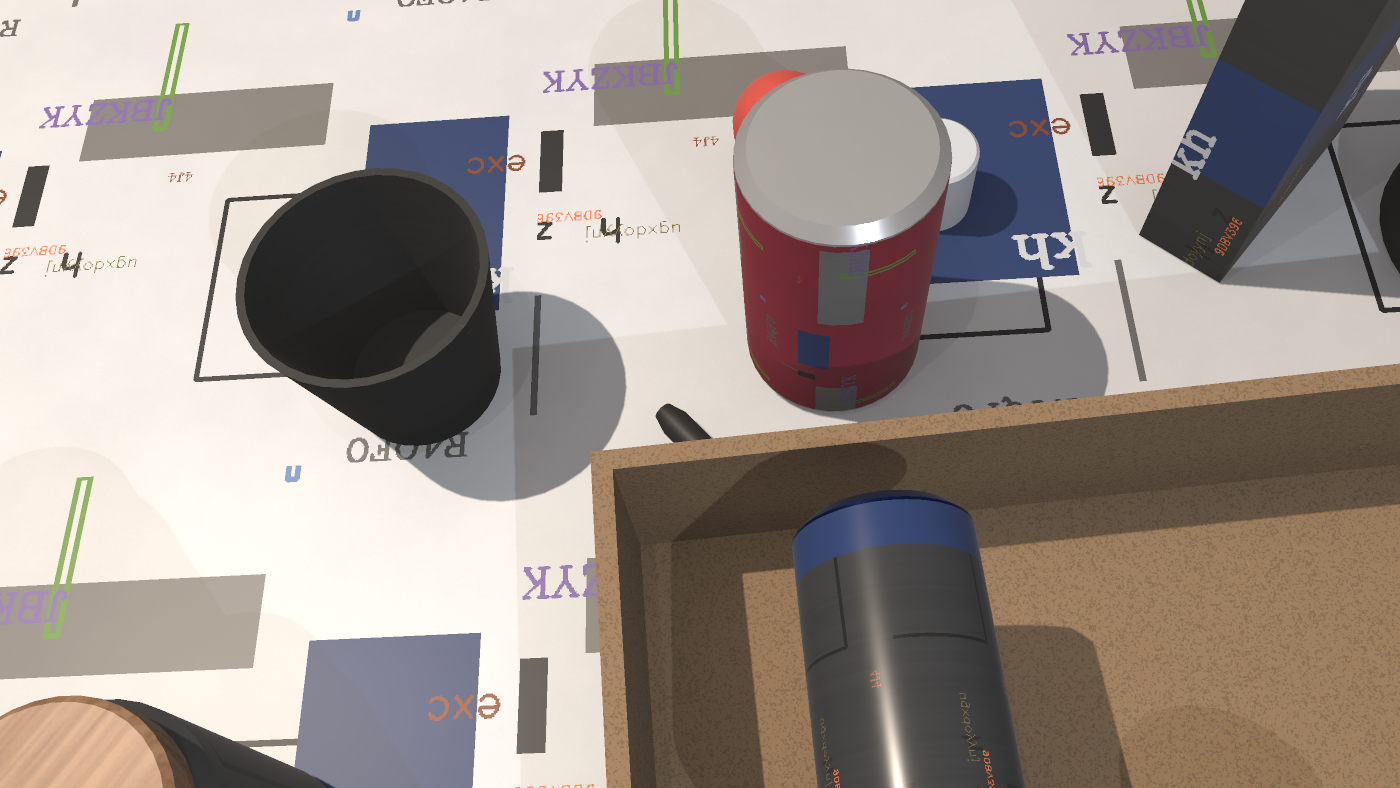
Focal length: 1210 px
> what is the distance from camera to the cup at (377, 303) minus the distance to point (1292, 755)
[m] A rough figure will do.
Approximately 0.09 meters
> what is the distance from camera to point (543, 360) minus the distance to the can at (838, 233)
[m] A rough figure will do.
Approximately 0.13 meters
> what is the distance from camera to point (1338, 129) minus the distance to point (1384, 394)
[m] A rough figure will do.
Approximately 0.11 meters
> What's the camera depth reading for point (350, 751)? [m] A rough figure will do.
Approximately 0.41 meters
> Depth to point (1151, 436), please. [m] A rough figure will do.
Approximately 0.39 meters
> Range to point (1066, 439)? [m] A rough figure will do.
Approximately 0.38 meters
